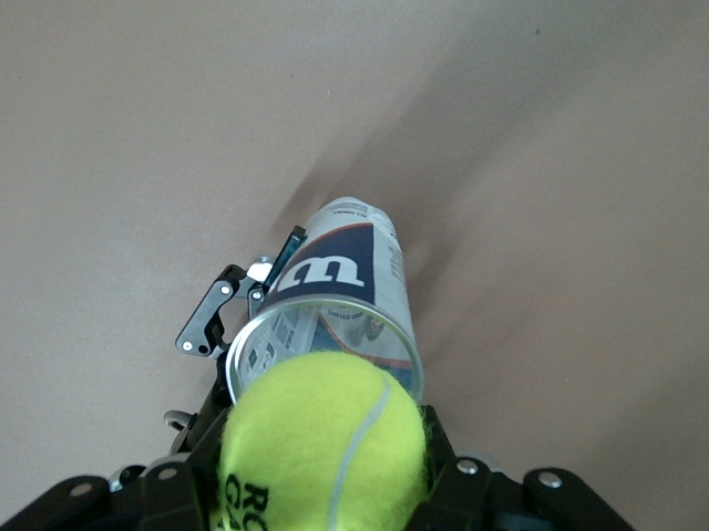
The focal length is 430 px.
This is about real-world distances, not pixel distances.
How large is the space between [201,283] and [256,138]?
0.441 feet

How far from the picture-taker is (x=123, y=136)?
32.7 cm

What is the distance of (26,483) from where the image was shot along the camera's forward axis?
1.490 ft

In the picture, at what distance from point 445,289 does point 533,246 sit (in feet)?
0.273

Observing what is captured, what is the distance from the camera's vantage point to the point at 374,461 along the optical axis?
115 mm

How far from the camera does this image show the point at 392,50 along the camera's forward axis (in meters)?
0.308

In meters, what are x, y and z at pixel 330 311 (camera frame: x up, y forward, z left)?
(-0.018, 0.180, 0.011)

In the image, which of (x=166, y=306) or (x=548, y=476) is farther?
(x=166, y=306)

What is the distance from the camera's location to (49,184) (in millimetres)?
338

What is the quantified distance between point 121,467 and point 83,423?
6.4 cm

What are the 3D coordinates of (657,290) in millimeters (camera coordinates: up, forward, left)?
(-21, 385, -272)

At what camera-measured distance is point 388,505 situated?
113mm

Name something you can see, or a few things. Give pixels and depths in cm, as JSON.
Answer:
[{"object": "ball", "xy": [322, 444], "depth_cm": 11.5}]

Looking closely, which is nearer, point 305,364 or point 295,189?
point 305,364

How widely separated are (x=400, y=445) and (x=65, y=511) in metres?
0.084

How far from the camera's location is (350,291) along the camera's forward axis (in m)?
0.176

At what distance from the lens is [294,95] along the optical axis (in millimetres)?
319

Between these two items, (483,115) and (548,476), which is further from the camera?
(483,115)
